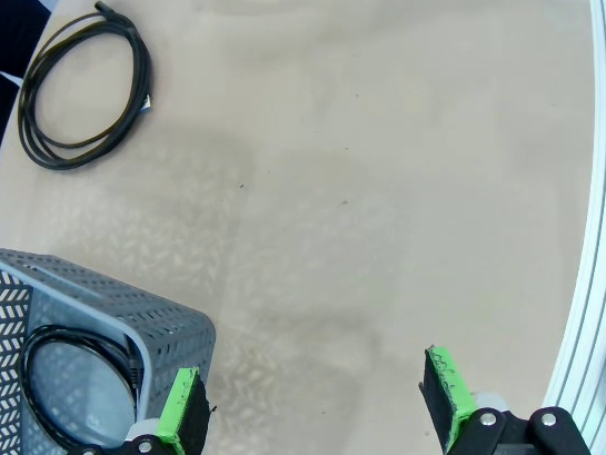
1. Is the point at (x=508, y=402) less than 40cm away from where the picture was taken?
yes
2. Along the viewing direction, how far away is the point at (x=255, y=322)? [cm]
~31.1cm
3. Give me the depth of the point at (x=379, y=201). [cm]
~30.7cm
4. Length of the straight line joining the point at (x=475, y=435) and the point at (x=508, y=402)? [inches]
~10.0in
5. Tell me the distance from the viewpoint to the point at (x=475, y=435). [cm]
~8.0cm
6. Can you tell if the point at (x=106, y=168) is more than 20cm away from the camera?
yes
